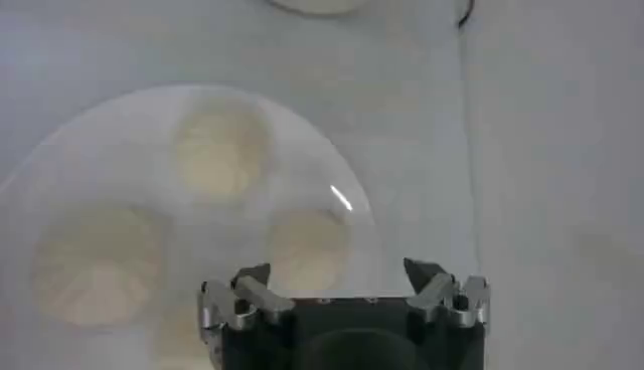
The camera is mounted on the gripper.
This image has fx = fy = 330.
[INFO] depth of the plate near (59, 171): 23 cm.
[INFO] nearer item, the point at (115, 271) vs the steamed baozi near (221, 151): The point at (115, 271).
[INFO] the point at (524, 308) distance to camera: 40 cm.
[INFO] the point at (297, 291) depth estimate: 31 cm.
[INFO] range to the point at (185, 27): 31 cm.
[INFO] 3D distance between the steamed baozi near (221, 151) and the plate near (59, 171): 12 cm.
